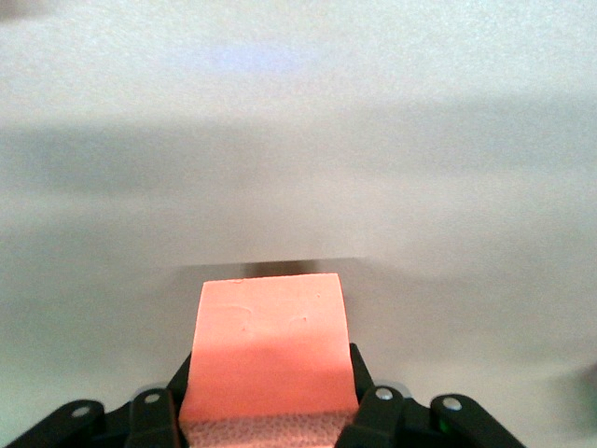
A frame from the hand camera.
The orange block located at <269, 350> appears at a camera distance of 13 cm.
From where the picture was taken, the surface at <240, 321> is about 14 cm away.
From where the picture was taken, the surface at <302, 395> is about 11 cm away.
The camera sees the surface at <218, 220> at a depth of 18 cm.
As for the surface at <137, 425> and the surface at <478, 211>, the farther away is the surface at <478, 211>.
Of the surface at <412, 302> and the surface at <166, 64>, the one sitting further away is the surface at <412, 302>.
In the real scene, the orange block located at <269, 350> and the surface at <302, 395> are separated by 2 cm, point to point.
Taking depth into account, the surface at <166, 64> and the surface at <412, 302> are 17 cm apart.
